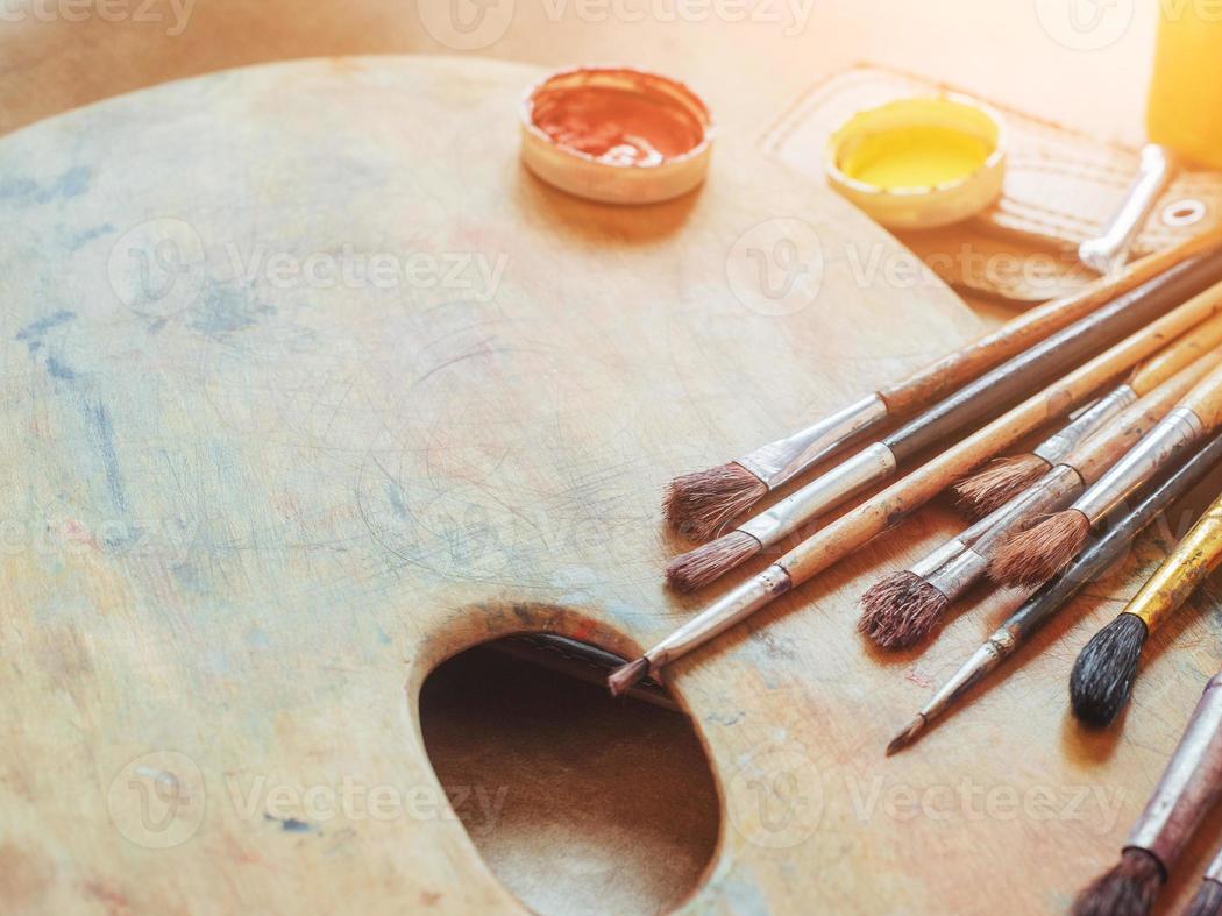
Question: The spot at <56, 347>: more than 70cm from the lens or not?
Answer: no

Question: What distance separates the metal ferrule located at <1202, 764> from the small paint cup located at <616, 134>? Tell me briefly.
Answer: Approximately 18.4cm.

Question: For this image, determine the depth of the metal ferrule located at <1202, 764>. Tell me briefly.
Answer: Depth: 32.0cm.

